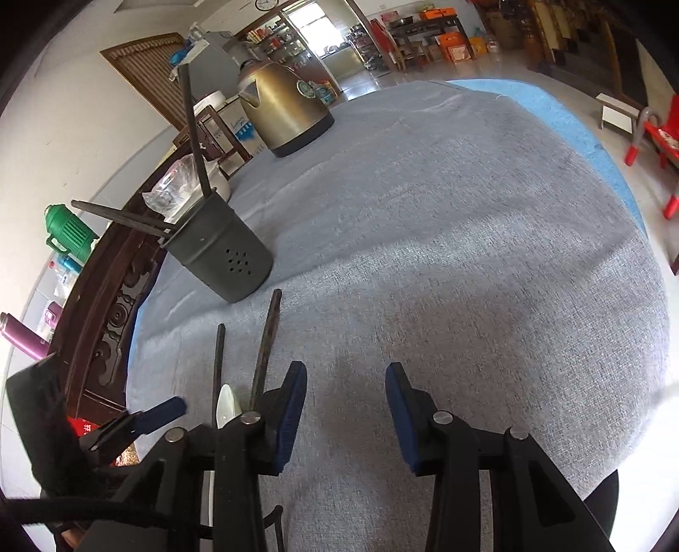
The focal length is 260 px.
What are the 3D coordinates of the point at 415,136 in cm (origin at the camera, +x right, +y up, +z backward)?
(9.0, 20.3, -27.1)

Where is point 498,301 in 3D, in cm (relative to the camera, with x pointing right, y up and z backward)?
(9.2, -0.1, -13.5)

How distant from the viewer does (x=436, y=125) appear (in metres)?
0.264

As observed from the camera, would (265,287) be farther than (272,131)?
No

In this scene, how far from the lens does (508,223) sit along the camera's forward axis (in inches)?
6.01

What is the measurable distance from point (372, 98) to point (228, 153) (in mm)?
1268

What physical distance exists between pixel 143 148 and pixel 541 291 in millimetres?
2474

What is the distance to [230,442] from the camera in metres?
0.064

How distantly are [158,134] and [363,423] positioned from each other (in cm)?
263.4

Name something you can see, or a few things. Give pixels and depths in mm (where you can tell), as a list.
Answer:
- chopsticks (265, 352): 208 mm
- brass-coloured kettle (284, 110): 388 mm
- dark carved wooden bench (110, 289)

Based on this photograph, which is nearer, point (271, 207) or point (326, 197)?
point (326, 197)

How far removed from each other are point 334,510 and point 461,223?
8.38 inches

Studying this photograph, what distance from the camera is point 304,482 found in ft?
0.446

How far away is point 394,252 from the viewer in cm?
19.4

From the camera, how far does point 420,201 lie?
0.208 m

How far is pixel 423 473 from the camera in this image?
6.6cm

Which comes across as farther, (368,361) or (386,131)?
(386,131)

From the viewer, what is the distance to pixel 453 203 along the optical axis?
18.9 cm
